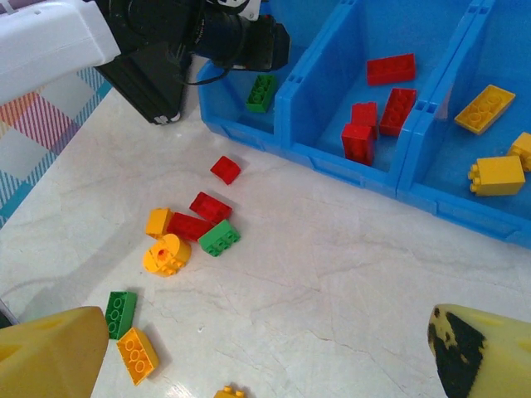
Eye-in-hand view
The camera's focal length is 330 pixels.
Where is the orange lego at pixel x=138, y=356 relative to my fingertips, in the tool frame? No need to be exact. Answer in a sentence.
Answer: Shift 16 centimeters to the left, 28 centimeters down and 21 centimeters forward.
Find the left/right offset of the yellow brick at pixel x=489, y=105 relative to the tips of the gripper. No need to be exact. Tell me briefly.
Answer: From here, 27 centimeters to the right.
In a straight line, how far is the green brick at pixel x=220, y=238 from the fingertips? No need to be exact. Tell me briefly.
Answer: Around 34 centimeters, I'd say.
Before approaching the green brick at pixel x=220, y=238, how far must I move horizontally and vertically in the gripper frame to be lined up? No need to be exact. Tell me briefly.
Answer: Move 6 centimeters to the left and 16 centimeters down.
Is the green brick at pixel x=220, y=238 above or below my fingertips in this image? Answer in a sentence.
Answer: In the image, the green brick at pixel x=220, y=238 is above the fingertips.
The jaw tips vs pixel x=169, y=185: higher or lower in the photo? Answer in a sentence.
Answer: The jaw tips are lower in the photo.
